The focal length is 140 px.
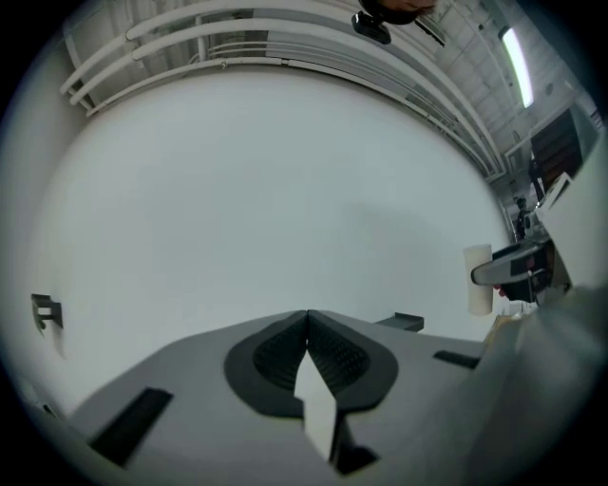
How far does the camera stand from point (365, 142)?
0.47m

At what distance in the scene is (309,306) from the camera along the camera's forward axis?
27.2 cm

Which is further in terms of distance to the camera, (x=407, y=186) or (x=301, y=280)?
(x=407, y=186)

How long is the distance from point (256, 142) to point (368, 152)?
390 millimetres

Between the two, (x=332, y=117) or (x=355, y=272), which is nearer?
(x=355, y=272)

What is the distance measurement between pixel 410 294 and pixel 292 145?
0.55 metres

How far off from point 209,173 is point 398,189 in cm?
58.4

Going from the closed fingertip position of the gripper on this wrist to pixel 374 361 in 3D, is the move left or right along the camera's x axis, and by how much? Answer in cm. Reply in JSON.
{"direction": "right", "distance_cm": 2.2}

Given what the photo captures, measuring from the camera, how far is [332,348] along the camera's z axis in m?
0.08

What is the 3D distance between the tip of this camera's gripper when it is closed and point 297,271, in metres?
0.18

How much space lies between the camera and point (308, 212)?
1.079 feet

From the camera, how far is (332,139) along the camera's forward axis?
434mm

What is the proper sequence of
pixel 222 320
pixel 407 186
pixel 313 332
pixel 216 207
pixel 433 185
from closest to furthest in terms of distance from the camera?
pixel 313 332
pixel 222 320
pixel 216 207
pixel 407 186
pixel 433 185

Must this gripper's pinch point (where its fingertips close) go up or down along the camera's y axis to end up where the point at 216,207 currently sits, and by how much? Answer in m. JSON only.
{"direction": "up", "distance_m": 0.130}

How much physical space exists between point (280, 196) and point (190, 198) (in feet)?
0.71

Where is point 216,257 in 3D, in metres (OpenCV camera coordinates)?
(-0.175, 0.032, 0.258)

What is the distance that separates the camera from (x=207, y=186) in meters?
0.29

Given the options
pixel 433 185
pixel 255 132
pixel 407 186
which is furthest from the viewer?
pixel 433 185

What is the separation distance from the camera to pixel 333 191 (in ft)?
1.19

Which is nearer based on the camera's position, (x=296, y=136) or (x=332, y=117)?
(x=296, y=136)

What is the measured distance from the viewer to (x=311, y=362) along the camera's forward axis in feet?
0.79

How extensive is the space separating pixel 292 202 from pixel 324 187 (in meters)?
0.10

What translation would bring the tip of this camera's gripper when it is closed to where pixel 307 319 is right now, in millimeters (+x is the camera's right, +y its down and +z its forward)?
(-6, 4, -11)

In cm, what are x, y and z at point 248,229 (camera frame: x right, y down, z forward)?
(-11.7, -2.6, 28.8)

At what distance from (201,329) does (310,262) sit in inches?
10.06

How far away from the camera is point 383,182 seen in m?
0.42

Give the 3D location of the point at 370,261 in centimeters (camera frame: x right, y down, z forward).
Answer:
(16.2, 4.8, 32.9)
